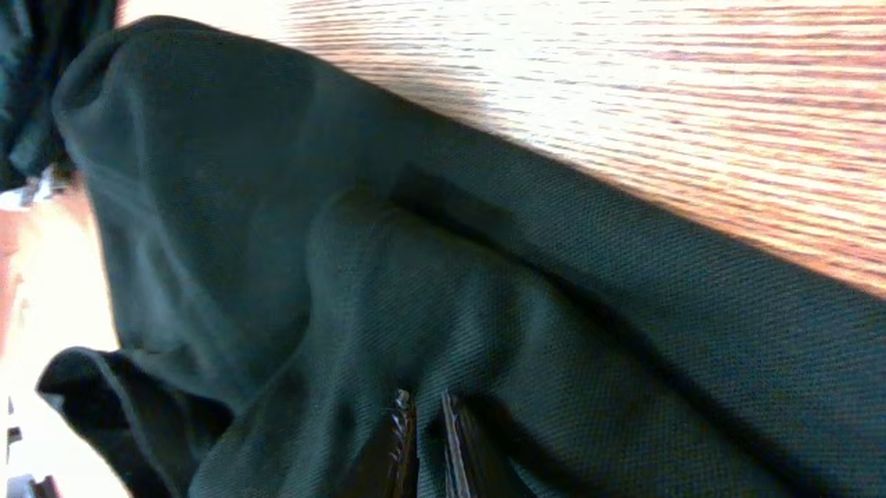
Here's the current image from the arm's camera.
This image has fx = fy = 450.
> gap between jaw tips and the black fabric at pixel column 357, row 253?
4.0 cm from the fingertips.
